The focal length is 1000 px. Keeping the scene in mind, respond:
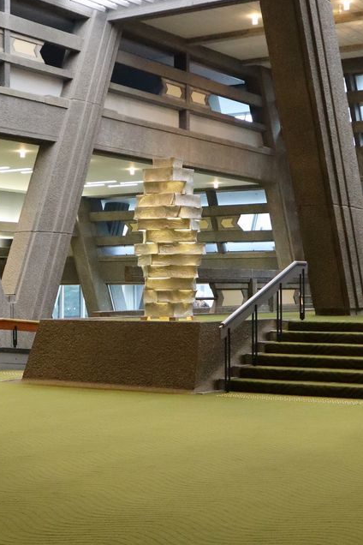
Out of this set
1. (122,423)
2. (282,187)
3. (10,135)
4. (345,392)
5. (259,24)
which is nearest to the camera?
(122,423)

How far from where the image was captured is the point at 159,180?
43.8 ft

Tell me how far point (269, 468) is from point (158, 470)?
2.55ft

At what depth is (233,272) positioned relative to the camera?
18.7 m

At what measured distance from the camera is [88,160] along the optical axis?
2059 centimetres

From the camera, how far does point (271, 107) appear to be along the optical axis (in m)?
27.9

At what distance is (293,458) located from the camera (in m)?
7.46

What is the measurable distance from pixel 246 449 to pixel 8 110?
488 inches

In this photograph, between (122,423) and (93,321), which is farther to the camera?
(93,321)

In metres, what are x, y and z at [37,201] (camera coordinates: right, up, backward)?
(-2.86, 1.40, -19.62)

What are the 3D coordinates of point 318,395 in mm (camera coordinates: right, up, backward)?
(1571, -1408, -11504)

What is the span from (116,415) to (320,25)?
290 inches

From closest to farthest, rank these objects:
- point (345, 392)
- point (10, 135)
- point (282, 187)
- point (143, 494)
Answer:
point (143, 494) < point (345, 392) < point (10, 135) < point (282, 187)

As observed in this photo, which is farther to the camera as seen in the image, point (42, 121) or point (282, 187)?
point (282, 187)

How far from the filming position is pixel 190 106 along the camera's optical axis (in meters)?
24.6

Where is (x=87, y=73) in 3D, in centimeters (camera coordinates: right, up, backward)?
(-197, 418, -2086)

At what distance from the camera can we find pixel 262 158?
2748 cm

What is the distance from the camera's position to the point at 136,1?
20.9 m

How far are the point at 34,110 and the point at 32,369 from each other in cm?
781

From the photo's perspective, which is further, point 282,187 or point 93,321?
point 282,187

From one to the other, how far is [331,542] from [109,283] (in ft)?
89.6

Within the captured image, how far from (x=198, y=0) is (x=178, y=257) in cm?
943

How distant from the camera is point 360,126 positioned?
2783cm
